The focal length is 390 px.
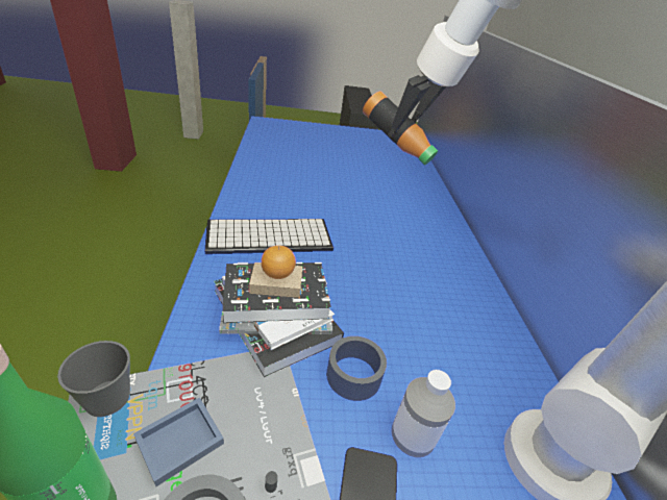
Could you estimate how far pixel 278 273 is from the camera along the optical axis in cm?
65.7

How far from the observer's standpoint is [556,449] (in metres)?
0.526

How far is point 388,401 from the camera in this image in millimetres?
639

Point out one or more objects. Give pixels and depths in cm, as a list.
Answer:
- cup (95, 374): 58.6 cm
- bottle (404, 133): 60.4 cm
- tray (178, 441): 54.5 cm

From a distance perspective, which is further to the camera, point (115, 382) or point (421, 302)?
point (421, 302)

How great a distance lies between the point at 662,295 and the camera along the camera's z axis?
1.300 feet

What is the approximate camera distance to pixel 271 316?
2.198ft

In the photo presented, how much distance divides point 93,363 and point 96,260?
1775 millimetres

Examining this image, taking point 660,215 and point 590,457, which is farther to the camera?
point 660,215

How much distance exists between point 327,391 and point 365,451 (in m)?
0.114

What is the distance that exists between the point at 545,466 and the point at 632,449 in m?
0.150

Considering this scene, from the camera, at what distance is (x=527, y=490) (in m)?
0.547

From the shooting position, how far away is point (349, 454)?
21.79 inches

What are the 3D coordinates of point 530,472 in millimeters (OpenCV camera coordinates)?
(275, 310, 539)

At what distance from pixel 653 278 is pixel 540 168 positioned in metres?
0.347

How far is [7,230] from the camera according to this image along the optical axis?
7.217ft

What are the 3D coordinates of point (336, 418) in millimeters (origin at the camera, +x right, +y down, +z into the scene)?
(4, 263, 604)

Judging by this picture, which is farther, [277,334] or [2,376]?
[277,334]
